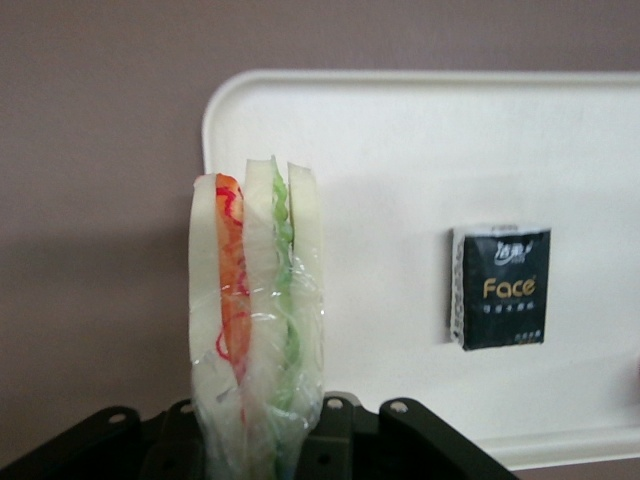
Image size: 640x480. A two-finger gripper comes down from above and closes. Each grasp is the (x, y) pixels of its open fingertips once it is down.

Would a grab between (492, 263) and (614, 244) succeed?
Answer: No

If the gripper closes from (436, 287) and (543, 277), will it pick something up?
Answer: Yes

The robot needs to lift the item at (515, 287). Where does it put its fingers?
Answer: [[427, 273], [550, 294]]

